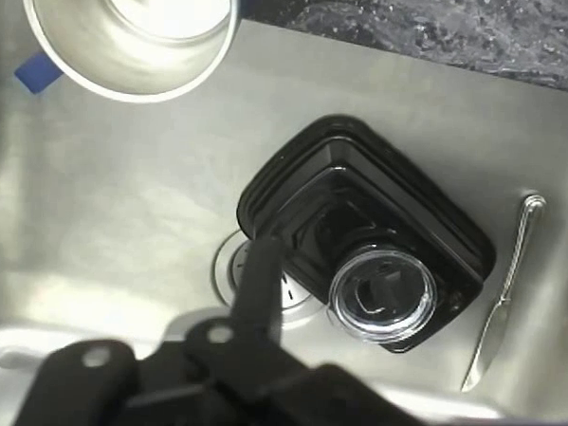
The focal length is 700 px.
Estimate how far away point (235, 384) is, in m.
0.102
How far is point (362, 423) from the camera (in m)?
0.087
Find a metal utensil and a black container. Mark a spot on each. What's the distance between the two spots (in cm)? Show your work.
Metal utensil: pixel (495, 323), depth ≈ 65.6 cm
Black container: pixel (339, 196), depth ≈ 55.6 cm
Difference in the image plane ≈ 19.0 cm
Depth difference = 65.6 − 55.6 = 10.0 cm
Straight-line distance = √(difference in the image plane² + depth difference²) = √(19.0² + 10.0²) = 21.5 cm
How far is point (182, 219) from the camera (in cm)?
61.2
